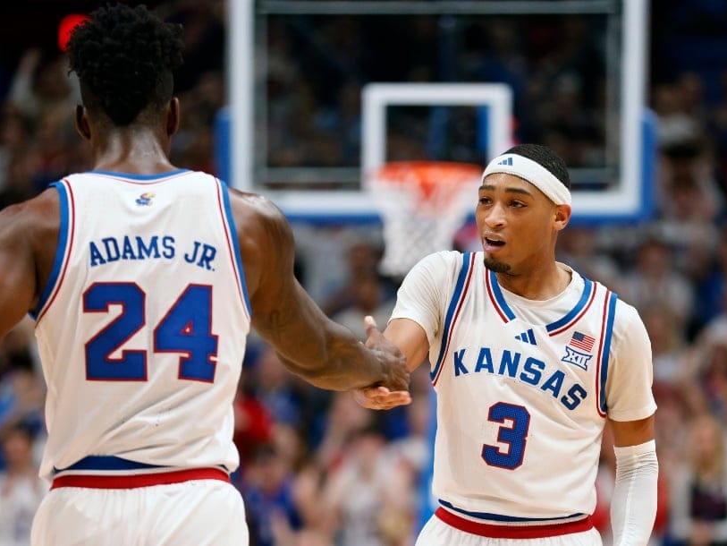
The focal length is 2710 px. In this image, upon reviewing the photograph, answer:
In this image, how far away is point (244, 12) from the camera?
19602 mm

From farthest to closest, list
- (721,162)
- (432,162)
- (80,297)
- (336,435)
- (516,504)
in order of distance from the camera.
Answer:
(721,162)
(336,435)
(432,162)
(516,504)
(80,297)

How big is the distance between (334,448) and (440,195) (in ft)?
15.7

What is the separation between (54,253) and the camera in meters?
8.36

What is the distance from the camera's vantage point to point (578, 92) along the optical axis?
67.1 feet

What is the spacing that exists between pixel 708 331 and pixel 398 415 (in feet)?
10.8

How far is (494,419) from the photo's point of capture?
10302mm

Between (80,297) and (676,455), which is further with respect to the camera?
(676,455)

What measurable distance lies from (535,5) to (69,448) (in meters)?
12.1

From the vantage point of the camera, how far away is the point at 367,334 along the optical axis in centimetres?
1055

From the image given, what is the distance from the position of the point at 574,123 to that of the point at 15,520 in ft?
18.6

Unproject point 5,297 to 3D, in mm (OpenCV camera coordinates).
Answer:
(-1079, 74, 8155)

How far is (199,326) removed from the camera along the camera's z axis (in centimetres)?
857

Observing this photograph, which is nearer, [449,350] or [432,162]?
[449,350]

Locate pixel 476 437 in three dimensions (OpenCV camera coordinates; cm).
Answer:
(43, 63, 1032)

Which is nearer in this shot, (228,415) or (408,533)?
(228,415)

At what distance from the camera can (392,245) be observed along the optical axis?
60.2 feet

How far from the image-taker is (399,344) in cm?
1038

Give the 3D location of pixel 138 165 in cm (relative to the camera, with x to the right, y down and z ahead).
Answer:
(-74, -35, 884)

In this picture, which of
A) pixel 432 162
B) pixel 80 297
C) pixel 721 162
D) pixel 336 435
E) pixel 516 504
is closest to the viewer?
pixel 80 297

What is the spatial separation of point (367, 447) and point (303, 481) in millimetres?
627

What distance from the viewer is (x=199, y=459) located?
8574mm

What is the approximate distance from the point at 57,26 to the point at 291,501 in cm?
991
